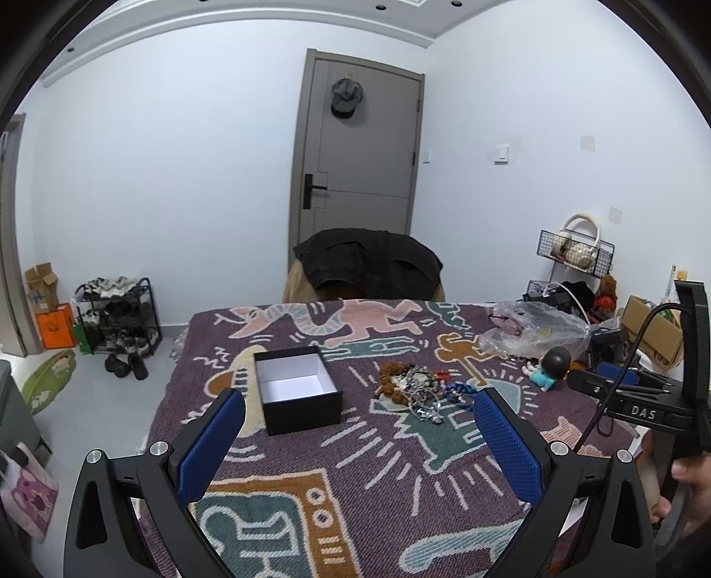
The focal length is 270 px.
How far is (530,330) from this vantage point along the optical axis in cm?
50.5

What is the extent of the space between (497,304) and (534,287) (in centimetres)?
38.4

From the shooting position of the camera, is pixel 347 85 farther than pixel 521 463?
Yes

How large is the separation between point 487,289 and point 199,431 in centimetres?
140.1

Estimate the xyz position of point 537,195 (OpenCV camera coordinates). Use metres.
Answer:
(0.759, -0.480, 0.899)

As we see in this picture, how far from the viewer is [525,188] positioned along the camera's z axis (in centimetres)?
95.5

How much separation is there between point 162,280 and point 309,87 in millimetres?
1618

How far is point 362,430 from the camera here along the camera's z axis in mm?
346

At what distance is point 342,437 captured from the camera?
33.2 cm

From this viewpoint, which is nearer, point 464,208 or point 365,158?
point 464,208

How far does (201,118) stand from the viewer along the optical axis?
1.193 meters

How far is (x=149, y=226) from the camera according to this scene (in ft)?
4.441

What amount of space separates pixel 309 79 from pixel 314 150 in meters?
0.520

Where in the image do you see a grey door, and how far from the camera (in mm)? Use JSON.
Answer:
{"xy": [360, 147], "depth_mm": 1604}

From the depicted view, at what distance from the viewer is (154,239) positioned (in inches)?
55.09

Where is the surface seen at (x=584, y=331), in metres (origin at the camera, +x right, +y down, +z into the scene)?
(0.487, 0.047, 0.438)

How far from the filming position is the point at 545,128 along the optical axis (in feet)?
2.498

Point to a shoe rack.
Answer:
(117,318)

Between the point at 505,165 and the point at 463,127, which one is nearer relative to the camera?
the point at 505,165
